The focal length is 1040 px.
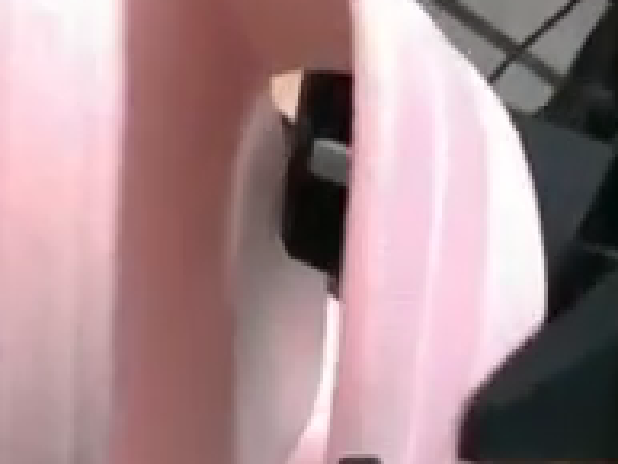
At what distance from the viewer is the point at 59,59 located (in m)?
0.090

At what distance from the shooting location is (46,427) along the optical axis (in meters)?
0.092

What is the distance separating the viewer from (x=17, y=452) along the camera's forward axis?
0.091m

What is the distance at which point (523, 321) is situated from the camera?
0.540 ft

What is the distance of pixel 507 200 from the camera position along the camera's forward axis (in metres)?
0.159

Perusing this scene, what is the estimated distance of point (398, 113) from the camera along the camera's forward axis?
128 millimetres

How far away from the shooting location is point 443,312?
140 millimetres

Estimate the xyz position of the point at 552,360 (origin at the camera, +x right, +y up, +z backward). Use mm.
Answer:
(39, -20, -162)

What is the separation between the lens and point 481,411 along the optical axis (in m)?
0.151

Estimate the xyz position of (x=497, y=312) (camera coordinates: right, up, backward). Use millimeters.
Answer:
(29, -12, -156)

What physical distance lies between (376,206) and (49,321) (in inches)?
1.82

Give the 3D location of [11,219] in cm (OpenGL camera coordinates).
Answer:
(-2.4, 0.1, -8.9)

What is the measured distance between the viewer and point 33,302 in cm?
9.0
